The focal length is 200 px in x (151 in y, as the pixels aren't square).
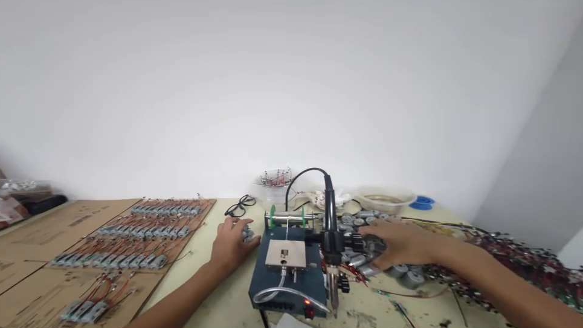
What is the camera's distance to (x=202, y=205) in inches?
24.96

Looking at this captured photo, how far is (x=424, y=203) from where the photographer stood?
2.000 ft

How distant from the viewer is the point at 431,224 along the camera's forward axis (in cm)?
51.7

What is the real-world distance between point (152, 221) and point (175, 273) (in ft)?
0.822

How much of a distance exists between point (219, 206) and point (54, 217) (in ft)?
2.153

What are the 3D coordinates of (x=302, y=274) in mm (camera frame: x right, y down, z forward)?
(16, 235, 309)

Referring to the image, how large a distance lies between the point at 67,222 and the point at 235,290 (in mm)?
710

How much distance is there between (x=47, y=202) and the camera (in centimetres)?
65.4

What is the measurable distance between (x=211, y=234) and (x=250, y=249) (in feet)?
0.550

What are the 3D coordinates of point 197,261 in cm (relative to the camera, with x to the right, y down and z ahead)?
(-21.6, 30.4, 40.9)

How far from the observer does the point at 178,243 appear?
1.443 ft

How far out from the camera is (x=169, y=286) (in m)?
0.338

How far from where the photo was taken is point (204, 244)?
0.457 m

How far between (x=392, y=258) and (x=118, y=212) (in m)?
0.825

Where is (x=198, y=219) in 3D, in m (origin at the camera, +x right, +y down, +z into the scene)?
(-0.283, 0.226, 0.550)

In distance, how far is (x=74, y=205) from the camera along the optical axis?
2.271 ft

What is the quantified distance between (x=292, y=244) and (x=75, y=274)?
0.502 meters

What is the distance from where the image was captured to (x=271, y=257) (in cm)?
31.7
